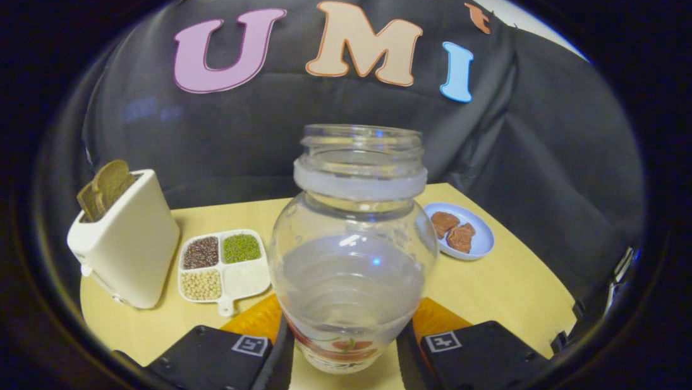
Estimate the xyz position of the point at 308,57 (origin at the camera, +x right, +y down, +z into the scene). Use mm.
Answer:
(-92, -395, 402)

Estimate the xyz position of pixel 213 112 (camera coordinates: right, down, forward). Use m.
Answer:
(-0.328, -0.244, 0.402)

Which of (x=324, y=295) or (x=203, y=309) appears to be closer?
(x=324, y=295)

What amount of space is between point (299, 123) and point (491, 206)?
3.322 feet

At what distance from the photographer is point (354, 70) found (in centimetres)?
46.1

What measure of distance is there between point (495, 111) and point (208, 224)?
3.800ft

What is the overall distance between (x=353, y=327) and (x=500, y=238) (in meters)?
0.561

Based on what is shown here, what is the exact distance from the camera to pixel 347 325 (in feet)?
0.203

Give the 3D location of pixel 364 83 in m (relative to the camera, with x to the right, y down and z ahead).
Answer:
(0.051, -0.355, 0.493)

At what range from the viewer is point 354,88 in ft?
1.623

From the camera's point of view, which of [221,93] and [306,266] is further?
[221,93]

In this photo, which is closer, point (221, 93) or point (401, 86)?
point (221, 93)

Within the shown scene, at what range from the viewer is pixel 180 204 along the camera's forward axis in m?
0.478

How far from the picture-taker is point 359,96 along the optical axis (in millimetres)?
514

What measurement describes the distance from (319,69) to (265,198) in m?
0.444

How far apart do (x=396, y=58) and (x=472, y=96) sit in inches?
15.63

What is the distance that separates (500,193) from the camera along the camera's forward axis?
2.798 ft

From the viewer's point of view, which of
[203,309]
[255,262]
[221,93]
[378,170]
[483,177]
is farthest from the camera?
[483,177]

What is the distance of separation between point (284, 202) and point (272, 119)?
24.5 centimetres

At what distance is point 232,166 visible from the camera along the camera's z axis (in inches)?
19.74

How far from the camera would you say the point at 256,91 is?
41.6 cm

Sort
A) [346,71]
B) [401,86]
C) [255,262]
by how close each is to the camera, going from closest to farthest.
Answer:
1. [255,262]
2. [346,71]
3. [401,86]

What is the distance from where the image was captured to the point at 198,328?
57 mm
